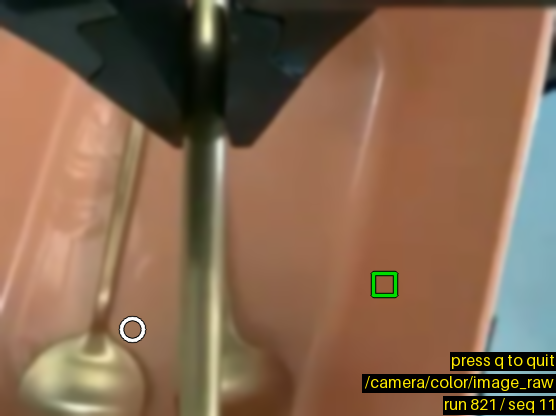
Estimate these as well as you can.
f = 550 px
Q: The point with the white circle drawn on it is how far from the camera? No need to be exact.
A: ~0.18 m.
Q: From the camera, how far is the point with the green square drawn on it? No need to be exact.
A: ~0.18 m.
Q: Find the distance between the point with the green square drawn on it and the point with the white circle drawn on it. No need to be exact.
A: ~0.09 m.
